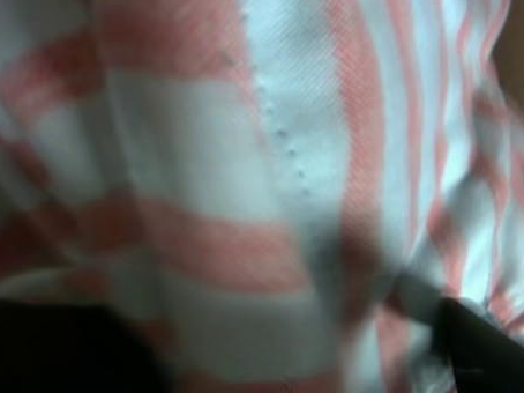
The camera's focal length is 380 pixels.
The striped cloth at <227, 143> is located 52 mm from the end effector's fingertips.
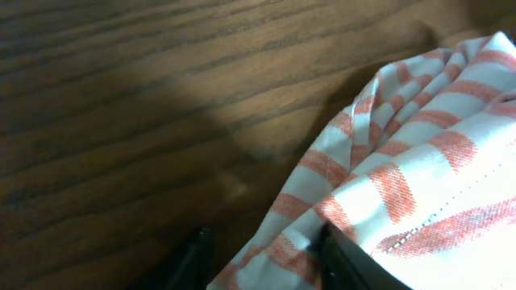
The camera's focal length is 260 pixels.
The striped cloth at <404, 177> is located 55 mm from the end effector's fingertips.
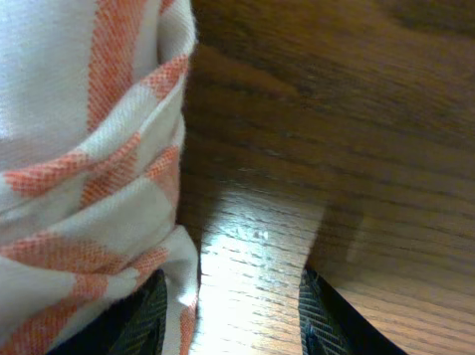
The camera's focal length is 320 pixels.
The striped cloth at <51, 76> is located 72 mm from the end effector's fingertips.
